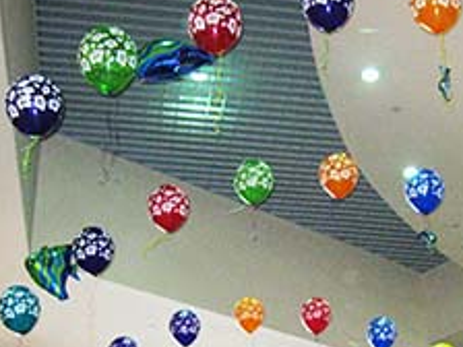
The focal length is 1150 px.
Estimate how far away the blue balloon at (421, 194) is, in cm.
778.5
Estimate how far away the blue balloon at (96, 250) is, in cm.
746.9
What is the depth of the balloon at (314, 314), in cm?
907.8
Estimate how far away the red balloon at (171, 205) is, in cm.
755.5
